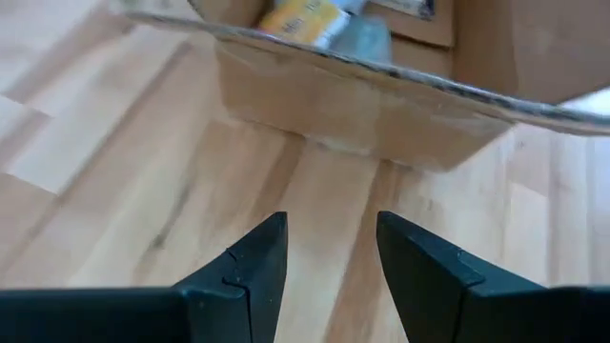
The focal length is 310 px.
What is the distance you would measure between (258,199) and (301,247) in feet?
0.170

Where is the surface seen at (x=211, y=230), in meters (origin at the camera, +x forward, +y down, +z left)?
(0.237, 0.043, 0.074)

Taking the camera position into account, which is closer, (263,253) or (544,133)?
(263,253)

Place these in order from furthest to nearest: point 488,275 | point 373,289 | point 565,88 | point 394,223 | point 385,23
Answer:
point 385,23
point 373,289
point 565,88
point 394,223
point 488,275

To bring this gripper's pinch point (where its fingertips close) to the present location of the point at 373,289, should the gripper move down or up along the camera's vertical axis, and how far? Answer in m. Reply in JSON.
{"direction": "down", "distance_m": 0.072}

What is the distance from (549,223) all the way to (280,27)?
31.6 cm

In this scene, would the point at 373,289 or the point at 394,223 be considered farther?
the point at 373,289

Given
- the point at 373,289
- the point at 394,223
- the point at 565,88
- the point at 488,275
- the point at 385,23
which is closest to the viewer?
the point at 488,275

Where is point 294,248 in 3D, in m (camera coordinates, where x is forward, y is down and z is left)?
(0.244, 0.058, 0.011)

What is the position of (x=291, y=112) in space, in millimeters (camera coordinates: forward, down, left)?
(247, -49, 13)

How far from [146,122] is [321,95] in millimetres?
153

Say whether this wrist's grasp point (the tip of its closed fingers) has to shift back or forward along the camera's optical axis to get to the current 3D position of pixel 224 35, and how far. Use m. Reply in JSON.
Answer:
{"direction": "forward", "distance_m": 0.070}

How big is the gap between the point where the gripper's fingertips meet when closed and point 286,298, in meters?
0.143

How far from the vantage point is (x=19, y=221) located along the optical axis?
215 mm

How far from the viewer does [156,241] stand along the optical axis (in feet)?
0.745

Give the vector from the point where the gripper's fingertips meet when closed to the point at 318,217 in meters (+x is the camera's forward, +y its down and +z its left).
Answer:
(0.148, 0.017, 0.001)

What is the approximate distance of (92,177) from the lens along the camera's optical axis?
0.235 meters

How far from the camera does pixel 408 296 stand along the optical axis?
0.269ft

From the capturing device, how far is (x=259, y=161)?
26.6cm

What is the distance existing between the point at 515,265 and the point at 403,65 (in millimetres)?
225

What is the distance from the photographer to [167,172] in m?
0.247

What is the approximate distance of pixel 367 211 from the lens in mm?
268

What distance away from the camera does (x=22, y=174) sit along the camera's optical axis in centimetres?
22.6

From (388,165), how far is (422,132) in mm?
62

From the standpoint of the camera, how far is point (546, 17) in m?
0.219

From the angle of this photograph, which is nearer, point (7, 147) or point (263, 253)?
point (263, 253)

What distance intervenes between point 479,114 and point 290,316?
0.627ft
